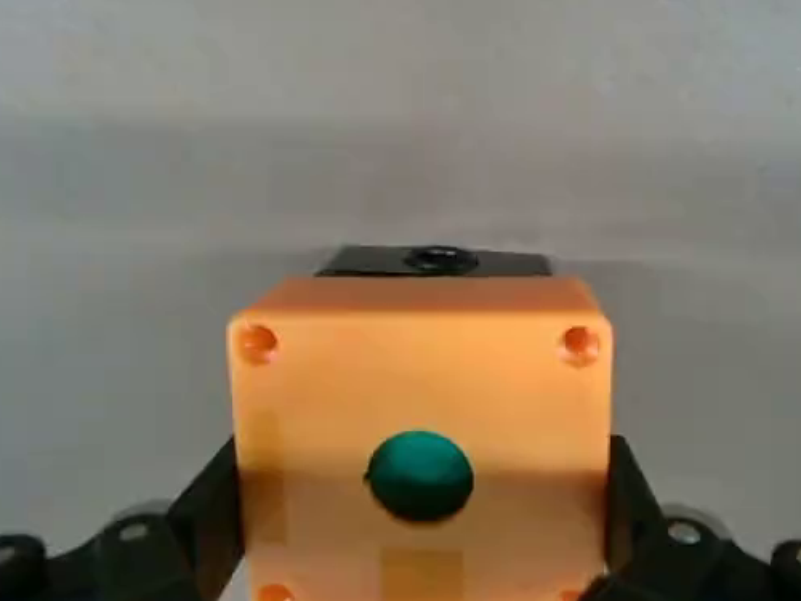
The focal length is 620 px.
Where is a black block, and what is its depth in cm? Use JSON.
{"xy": [433, 262], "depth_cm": 18.8}
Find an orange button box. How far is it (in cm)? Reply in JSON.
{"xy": [420, 383], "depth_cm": 12.7}
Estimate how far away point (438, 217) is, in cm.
19.8
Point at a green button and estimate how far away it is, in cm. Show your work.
Location: (417, 475)
Edges: (384, 440), (455, 512)
Span in the image = √((455 − 384)² + (512 − 440)²) = 101 px
Physical span ≈ 2.2 cm
Depth = focal length × physical span ÷ span in the image = 620 × 2.2 ÷ 101 = 13.5 cm
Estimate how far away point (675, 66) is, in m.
0.187
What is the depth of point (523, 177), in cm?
19.5
